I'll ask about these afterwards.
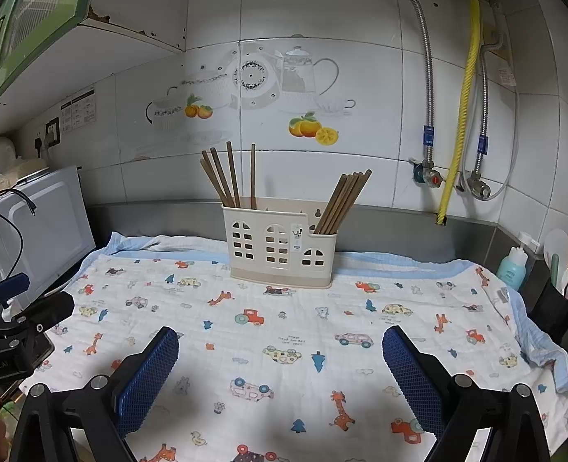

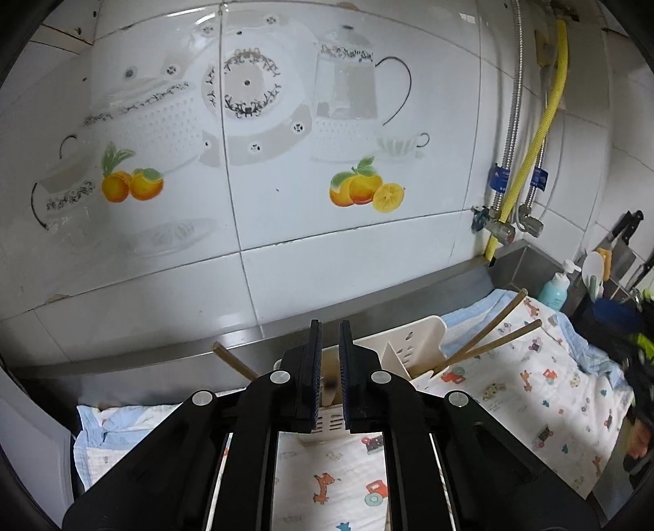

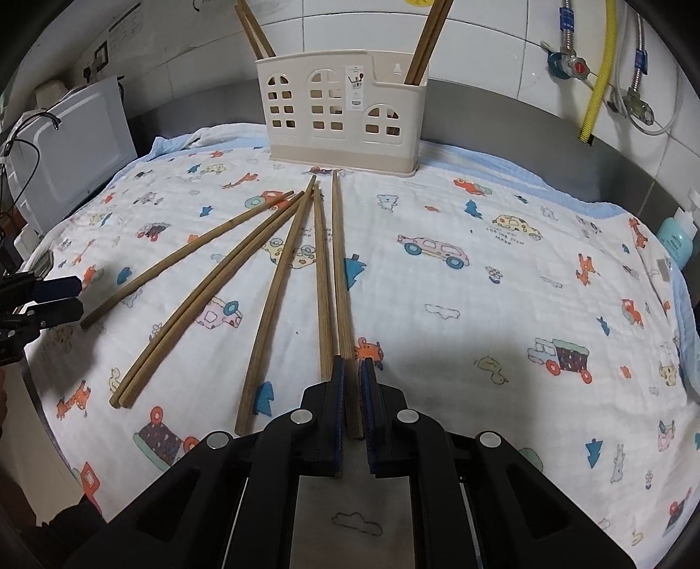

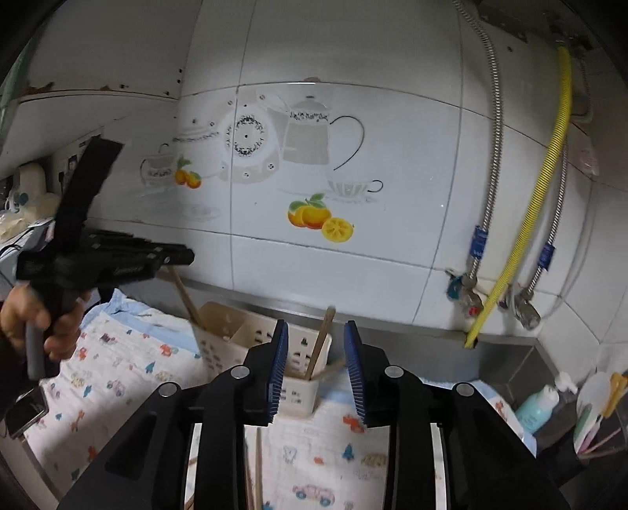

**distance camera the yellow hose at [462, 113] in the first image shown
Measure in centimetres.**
That's 37.4 cm.

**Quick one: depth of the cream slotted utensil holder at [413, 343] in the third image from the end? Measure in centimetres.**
It's about 29.4 cm away.

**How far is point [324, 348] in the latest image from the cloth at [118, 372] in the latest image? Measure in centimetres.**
I get 40.2 cm.

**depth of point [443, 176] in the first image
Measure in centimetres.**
48.3 cm, roughly.

